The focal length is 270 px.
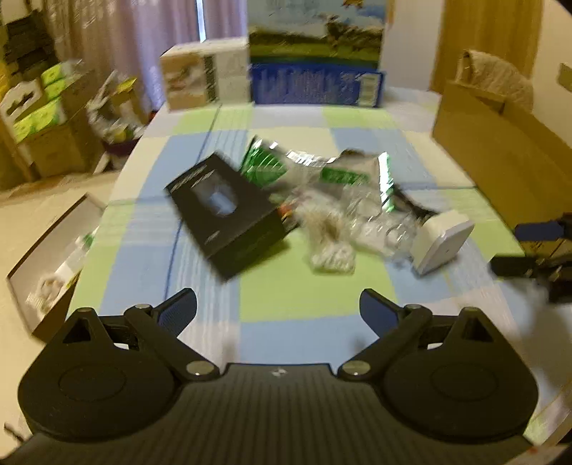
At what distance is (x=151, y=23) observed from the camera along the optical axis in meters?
1.023

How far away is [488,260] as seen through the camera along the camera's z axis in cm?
25.5

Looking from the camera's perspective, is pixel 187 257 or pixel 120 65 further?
pixel 120 65

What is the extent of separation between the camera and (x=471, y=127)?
333mm

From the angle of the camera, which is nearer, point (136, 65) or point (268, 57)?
point (268, 57)

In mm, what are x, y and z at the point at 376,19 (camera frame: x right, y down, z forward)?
(189, -402, 378)

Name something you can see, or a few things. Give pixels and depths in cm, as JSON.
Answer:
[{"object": "black box", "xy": [225, 215], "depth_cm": 23.8}]

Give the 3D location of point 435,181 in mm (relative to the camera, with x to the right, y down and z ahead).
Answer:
(242, -70, 357)

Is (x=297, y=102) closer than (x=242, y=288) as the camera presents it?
No

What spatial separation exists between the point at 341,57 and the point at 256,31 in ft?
0.573

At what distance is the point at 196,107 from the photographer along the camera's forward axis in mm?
513

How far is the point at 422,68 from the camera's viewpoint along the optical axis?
67.5 centimetres

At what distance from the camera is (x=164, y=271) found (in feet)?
0.834

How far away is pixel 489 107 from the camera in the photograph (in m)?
0.393

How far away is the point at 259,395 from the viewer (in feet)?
0.167

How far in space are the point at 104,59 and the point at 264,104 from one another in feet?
4.541

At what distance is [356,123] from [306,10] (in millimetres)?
244

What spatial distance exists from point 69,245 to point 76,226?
56mm
